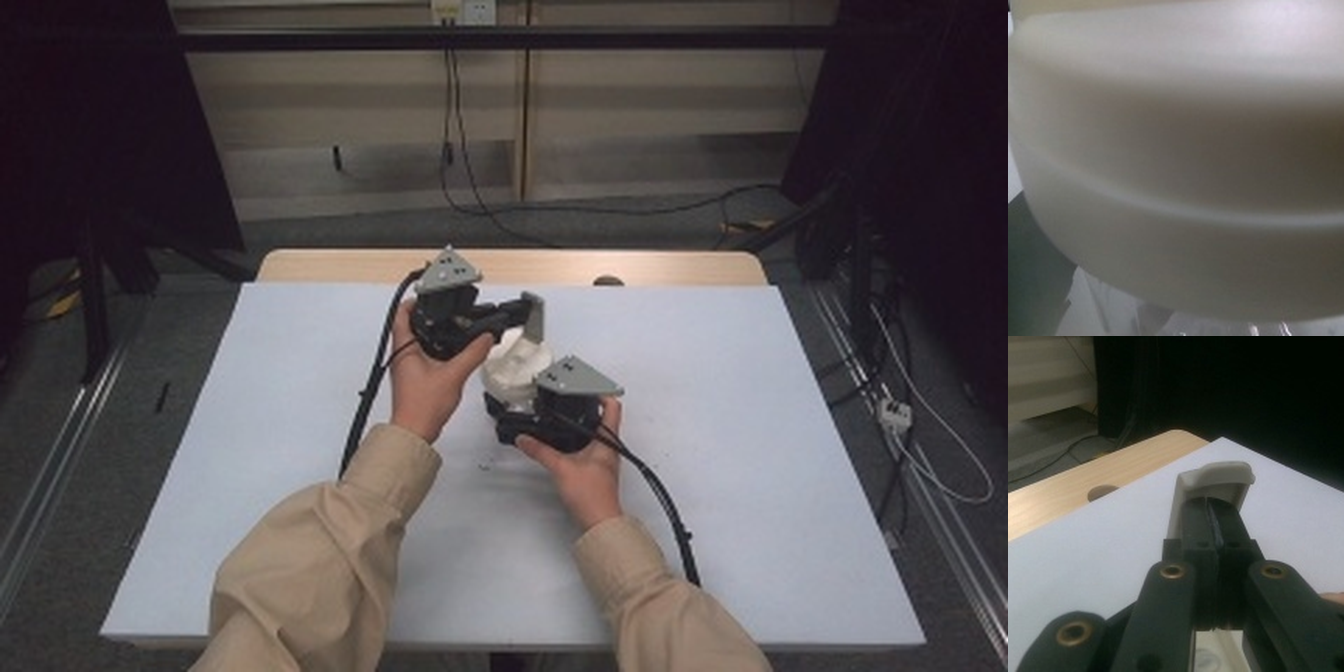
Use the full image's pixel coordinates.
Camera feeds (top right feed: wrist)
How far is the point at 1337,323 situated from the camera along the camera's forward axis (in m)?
0.13

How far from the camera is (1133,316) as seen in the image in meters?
0.12

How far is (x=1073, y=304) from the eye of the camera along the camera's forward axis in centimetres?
14.0

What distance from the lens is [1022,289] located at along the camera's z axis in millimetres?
72
